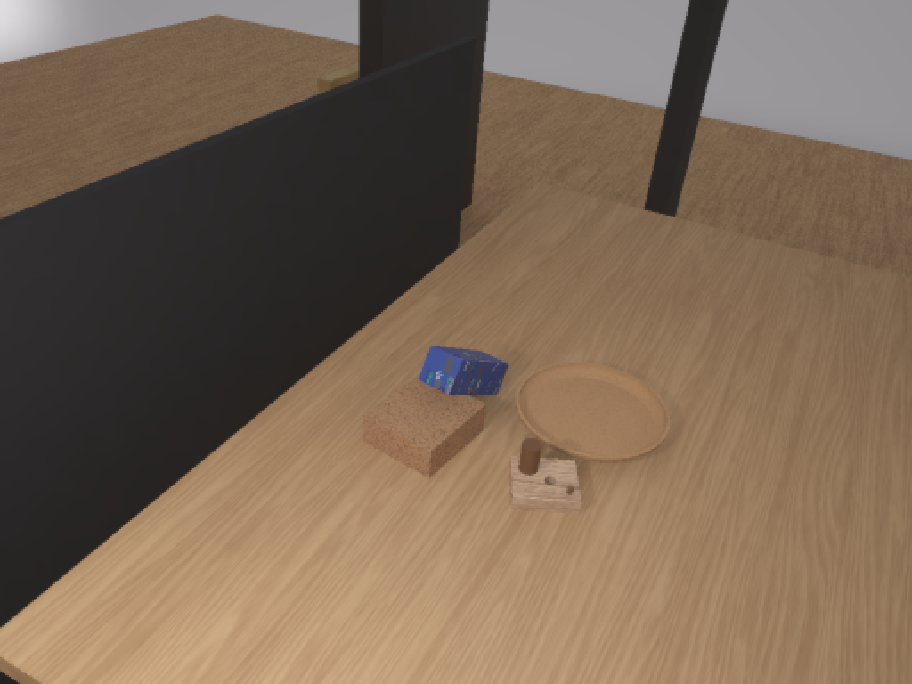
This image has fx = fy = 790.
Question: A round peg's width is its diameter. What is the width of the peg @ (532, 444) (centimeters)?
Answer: 2.2

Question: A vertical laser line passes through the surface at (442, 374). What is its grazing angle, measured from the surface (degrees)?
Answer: 30

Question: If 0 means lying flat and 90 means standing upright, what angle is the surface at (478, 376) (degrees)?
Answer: 90

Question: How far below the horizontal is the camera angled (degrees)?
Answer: 34

